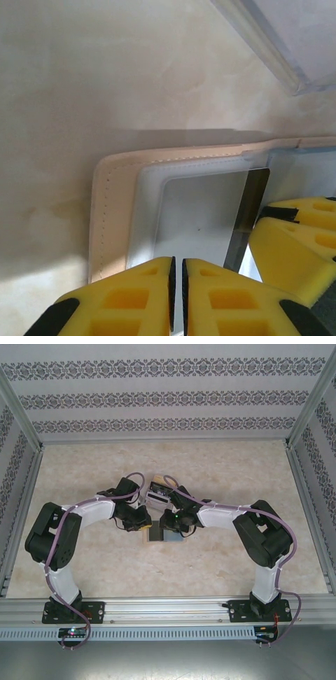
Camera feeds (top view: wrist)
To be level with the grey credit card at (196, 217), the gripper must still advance 2.0 cm.
